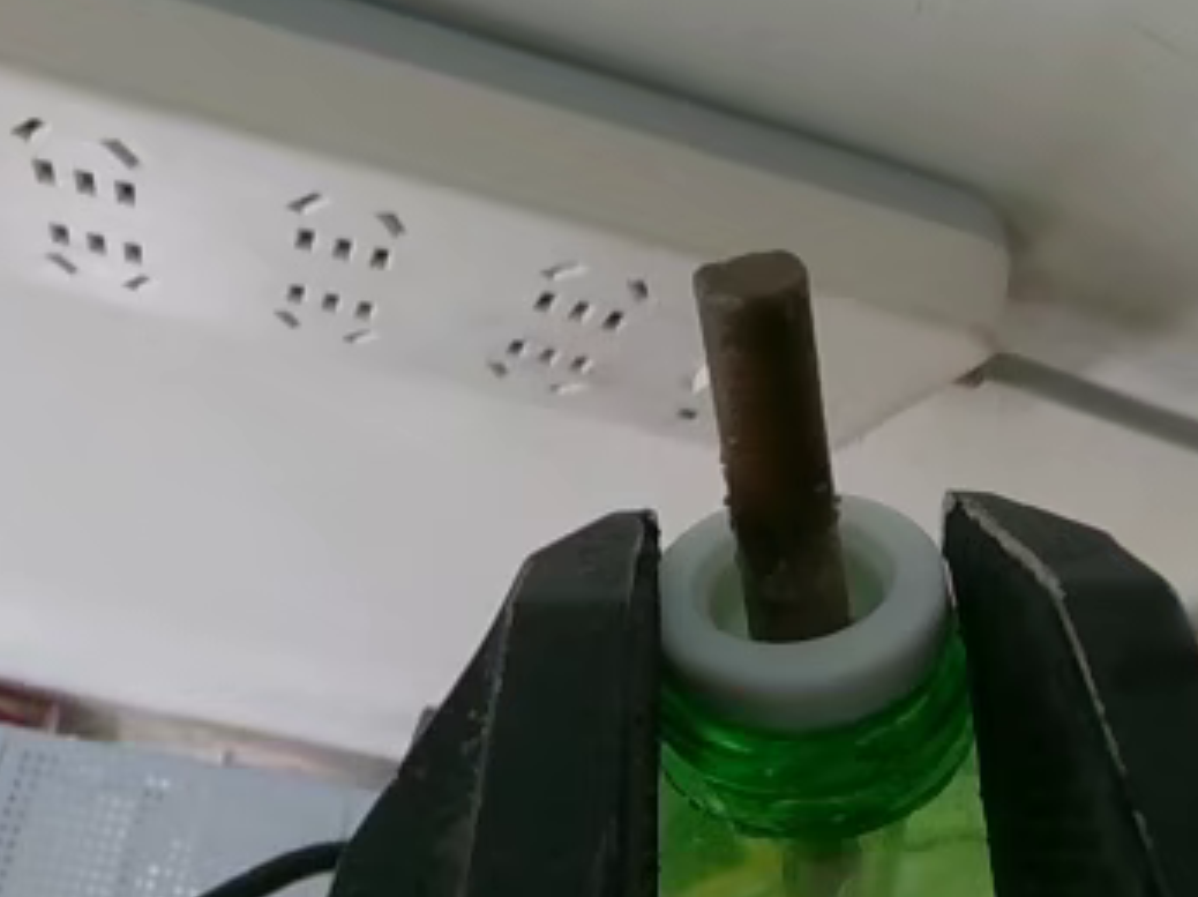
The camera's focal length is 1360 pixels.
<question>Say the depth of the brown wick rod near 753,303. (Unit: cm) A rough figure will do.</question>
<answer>8 centimetres</answer>
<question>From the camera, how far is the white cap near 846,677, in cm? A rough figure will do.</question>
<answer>9 centimetres</answer>
